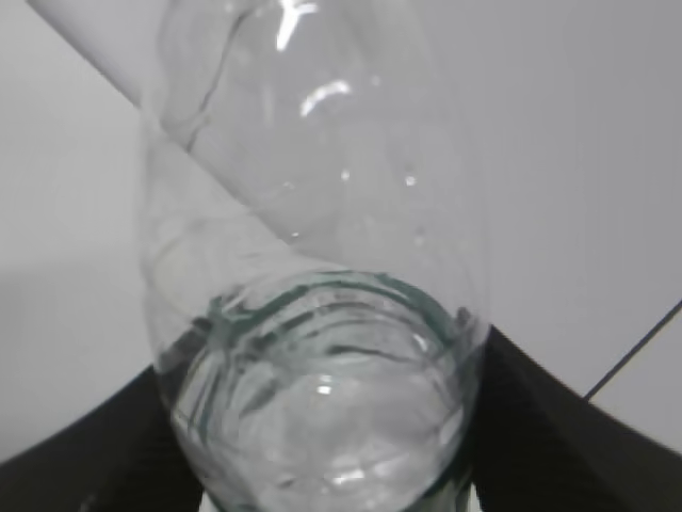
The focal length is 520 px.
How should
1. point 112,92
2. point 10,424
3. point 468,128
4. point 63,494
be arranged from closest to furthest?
point 63,494
point 10,424
point 468,128
point 112,92

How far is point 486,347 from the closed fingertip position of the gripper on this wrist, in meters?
0.035

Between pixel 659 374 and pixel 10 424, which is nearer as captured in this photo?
pixel 10 424

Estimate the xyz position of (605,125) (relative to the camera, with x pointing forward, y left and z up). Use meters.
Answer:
(0.346, -0.172, 0.073)

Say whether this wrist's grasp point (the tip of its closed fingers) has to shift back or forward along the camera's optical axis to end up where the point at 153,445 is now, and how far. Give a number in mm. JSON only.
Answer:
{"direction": "back", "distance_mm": 47}

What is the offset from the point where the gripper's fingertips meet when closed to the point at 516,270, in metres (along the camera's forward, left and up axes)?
(0.271, -0.130, 0.000)

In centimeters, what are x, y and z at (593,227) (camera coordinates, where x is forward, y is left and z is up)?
(36.1, -17.1, 0.6)

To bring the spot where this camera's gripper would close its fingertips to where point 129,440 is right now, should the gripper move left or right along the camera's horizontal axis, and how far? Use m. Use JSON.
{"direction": "left", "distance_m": 0.028}

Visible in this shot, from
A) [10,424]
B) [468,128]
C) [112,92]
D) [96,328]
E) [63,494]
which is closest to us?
[63,494]

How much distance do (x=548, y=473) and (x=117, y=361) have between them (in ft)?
0.920

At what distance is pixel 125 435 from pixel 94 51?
0.642 meters

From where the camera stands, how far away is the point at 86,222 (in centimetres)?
38.4

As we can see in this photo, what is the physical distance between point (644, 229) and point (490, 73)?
14.9 cm

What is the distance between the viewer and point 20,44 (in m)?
0.562

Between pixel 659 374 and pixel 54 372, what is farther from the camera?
pixel 659 374

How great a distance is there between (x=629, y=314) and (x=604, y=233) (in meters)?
0.058

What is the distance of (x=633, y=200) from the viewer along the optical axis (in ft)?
1.134

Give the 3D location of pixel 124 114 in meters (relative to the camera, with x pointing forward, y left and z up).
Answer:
(0.534, 0.222, 0.123)

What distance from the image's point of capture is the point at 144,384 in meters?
0.089

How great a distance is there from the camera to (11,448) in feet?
0.781

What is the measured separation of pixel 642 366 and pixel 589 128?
0.167m

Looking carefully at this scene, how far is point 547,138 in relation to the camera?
14.47 inches

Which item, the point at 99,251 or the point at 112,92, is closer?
the point at 99,251

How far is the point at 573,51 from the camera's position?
1.142 feet

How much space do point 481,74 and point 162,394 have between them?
0.356 m

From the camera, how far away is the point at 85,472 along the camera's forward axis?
6.5cm

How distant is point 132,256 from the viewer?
37.5 centimetres
